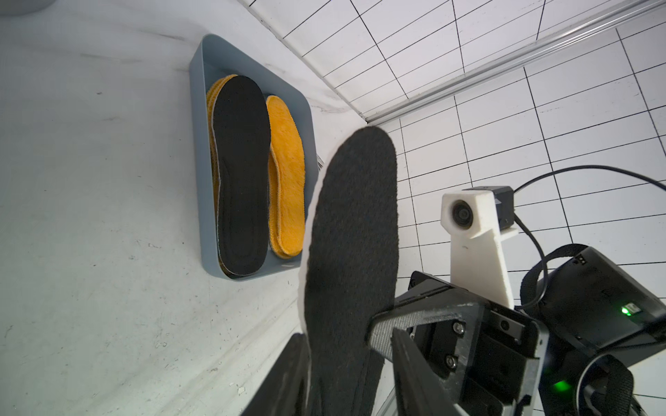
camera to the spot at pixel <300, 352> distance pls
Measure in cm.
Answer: Estimated at 8.1 cm.
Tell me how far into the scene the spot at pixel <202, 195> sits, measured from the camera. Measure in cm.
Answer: The depth is 25.4 cm.
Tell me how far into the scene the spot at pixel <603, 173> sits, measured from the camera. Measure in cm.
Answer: 50.7 cm or so.
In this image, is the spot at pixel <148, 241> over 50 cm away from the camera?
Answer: no
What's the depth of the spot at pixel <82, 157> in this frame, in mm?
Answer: Around 189 mm.
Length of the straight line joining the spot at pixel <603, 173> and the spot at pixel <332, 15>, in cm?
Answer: It comes to 64.8 cm.
